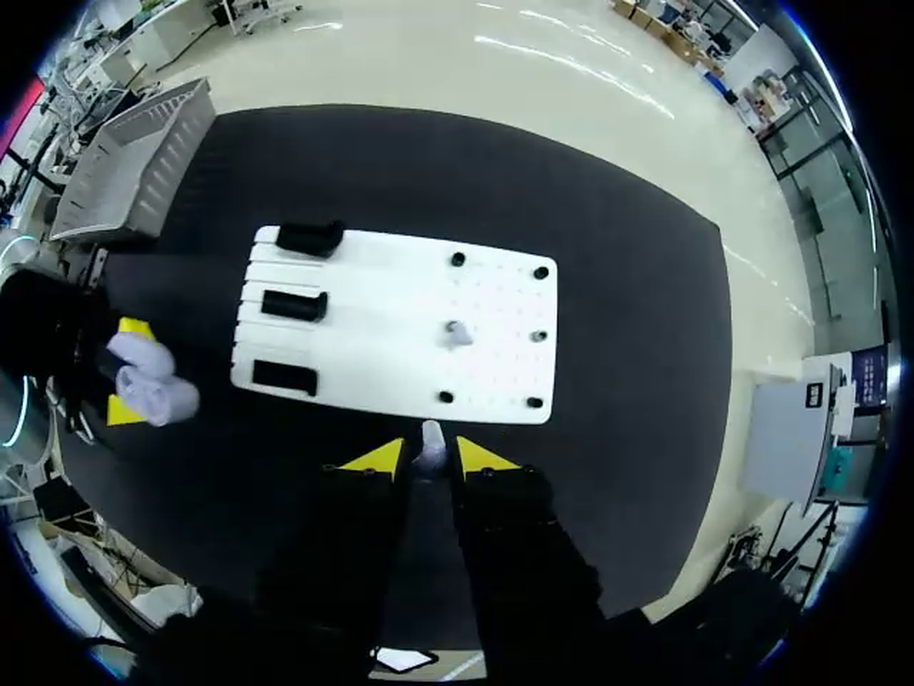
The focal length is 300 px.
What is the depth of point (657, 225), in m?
0.318
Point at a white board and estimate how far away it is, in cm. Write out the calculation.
Pixel: (379, 353)
Opposite edges: (388, 414), (409, 238)
Apparent size = sqrt((409 - 388)**2 + (414 - 238)**2) = 177 px
Physical size ~ 15.6 cm
Distance = focal length * physical size / apparent size = 300 * 15.6 / 177 = 26.4 cm
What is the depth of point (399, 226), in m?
0.271
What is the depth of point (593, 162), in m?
0.316
